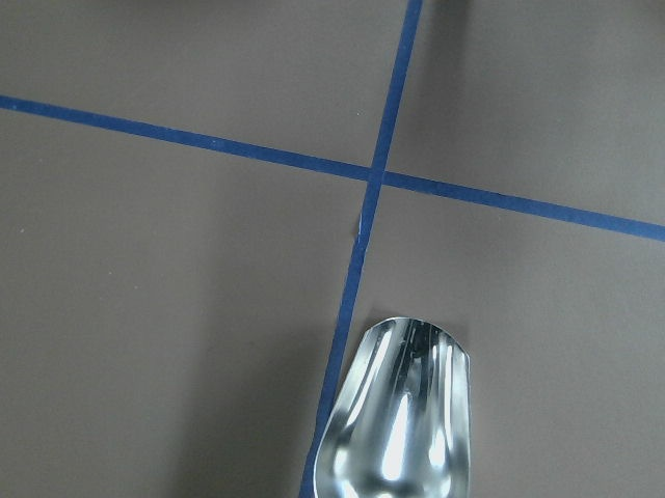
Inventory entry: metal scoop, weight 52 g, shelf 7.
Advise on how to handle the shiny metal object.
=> Grip firmly, as it's smooth
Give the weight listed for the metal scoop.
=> 52 g
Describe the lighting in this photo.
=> The lighting is dim, with soft shadows on the grey surface.
what is distance of the point at (622, 59) to the camera
Tell me briefly.
=> Close to 0.329 metres.
How far into the scene is the metal scoop seen at (400, 416), counting from the camera? Tell me briefly.
=> Approximately 0.319 metres.
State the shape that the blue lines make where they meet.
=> A cross
Estimate depth: the point at (543, 264). Answer in a sentence.
=> I'd estimate 0.333 metres.
